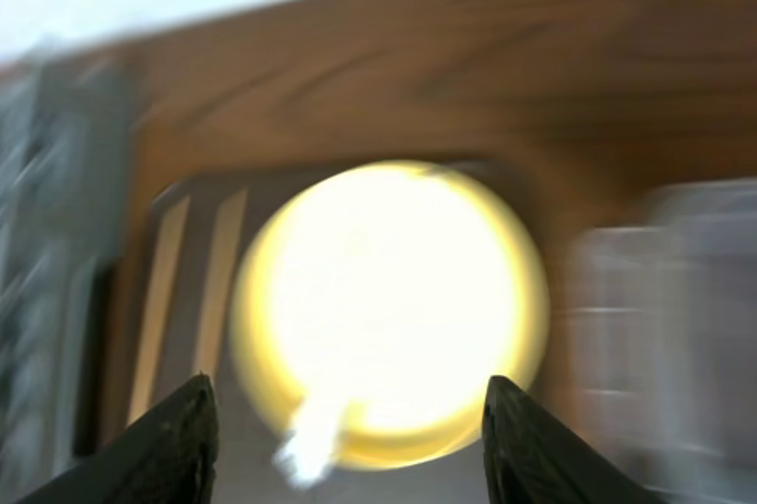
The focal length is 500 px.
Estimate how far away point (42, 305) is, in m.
0.340
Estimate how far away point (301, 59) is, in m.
0.395
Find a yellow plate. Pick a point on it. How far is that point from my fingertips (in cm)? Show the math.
Where the fingertips would meet: at (343, 419), depth ≈ 9.5 cm
Yellow plate: at (390, 297), depth ≈ 32.5 cm
Ahead = object depth − fingertip depth = 32.5 − 9.5 = 23.0 cm
Right of the fingertips ≈ 3.1 cm
Down from the fingertips ≈ 0.5 cm
Total distance = √(ahead² + right² + down²) = √(23.0² + 3.1² + 0.5²) = 23.2 cm
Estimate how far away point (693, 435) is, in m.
0.259
